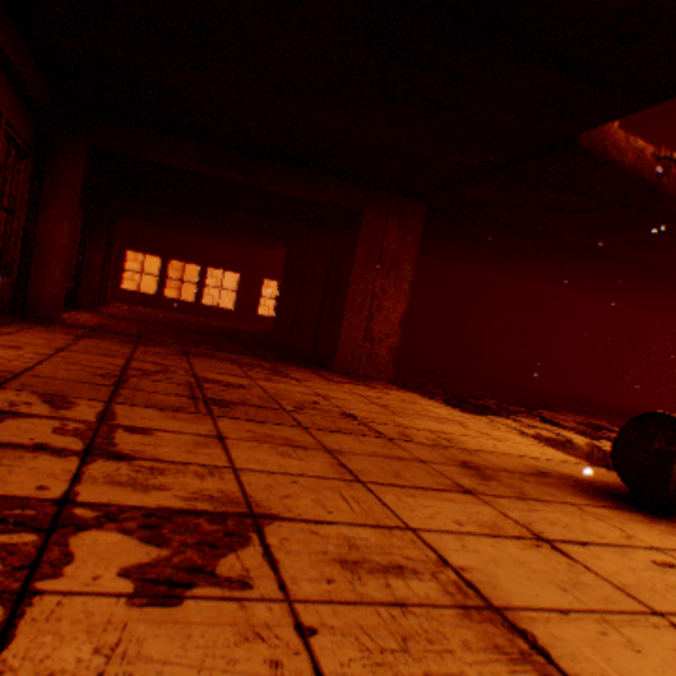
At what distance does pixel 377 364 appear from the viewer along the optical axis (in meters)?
8.88

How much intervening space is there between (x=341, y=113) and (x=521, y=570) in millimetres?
4988

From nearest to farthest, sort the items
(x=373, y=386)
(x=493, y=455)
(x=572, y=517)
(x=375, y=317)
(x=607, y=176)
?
(x=572, y=517)
(x=493, y=455)
(x=607, y=176)
(x=373, y=386)
(x=375, y=317)

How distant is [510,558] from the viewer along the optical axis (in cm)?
192

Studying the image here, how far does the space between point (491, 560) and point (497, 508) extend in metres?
0.70

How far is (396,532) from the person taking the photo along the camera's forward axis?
1.98 m

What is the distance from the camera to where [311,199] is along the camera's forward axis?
8.60m

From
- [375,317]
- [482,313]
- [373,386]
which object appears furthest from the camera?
[482,313]

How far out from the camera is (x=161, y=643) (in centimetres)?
110

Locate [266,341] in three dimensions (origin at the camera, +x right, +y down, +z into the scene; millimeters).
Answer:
(-1605, 124, 13775)

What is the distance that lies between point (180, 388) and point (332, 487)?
2214 mm

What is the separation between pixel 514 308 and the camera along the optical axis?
49.6ft

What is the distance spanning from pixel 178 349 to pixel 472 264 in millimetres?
8592

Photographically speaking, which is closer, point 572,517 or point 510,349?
point 572,517

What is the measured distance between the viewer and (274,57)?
16.2ft

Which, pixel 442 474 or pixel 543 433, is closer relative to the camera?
pixel 442 474

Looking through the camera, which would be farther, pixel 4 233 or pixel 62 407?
pixel 4 233

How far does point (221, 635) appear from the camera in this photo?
116 centimetres

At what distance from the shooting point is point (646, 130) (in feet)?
39.8

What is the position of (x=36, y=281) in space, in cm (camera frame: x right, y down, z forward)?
(-371, -67, 756)

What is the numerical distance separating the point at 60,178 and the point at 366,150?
12.4 ft

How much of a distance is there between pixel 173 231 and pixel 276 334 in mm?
7934

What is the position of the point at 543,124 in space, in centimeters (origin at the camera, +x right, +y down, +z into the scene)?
(176, -180, 517)
